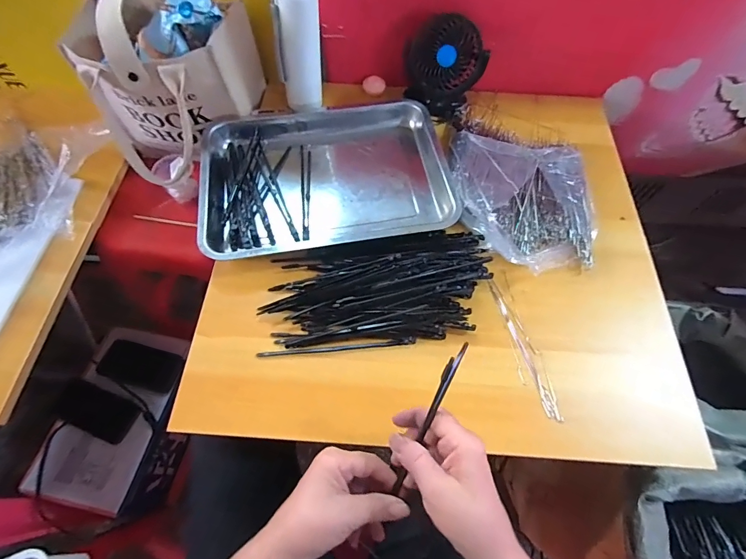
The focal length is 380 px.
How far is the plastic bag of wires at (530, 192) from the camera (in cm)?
54.4
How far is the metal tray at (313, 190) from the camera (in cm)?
56.8
